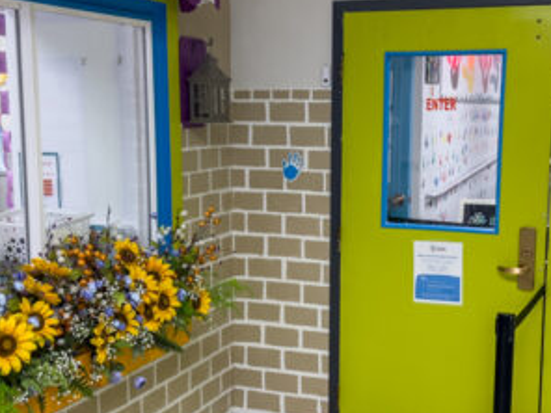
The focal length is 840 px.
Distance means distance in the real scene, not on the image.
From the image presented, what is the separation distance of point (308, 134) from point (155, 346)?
4.58 ft

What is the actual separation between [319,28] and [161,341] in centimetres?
169

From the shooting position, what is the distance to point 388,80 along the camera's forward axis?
385 centimetres

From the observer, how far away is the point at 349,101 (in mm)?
3933

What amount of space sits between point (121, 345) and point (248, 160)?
158 centimetres

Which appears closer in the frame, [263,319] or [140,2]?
[140,2]

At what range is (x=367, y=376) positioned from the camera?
13.4 feet

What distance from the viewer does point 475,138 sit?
3724mm

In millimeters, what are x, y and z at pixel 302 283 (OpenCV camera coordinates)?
(134, 382, 4161)

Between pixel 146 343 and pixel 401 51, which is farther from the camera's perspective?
pixel 401 51

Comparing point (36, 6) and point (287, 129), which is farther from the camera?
point (287, 129)

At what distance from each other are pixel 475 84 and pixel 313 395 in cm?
172

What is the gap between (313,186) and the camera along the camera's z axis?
4.06 meters

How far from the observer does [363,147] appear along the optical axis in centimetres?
393

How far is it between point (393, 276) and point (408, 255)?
0.41 feet

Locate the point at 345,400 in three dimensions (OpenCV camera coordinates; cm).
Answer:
(35, 97, 417)

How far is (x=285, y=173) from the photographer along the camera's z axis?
411cm

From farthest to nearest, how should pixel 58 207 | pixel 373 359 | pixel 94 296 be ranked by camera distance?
1. pixel 373 359
2. pixel 58 207
3. pixel 94 296

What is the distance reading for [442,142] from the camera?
149 inches

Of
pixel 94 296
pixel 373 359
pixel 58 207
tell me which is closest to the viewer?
pixel 94 296

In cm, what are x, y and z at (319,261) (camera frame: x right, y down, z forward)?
(21, 27, 411)

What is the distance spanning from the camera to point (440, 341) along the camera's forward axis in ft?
12.8

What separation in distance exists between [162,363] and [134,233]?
598mm
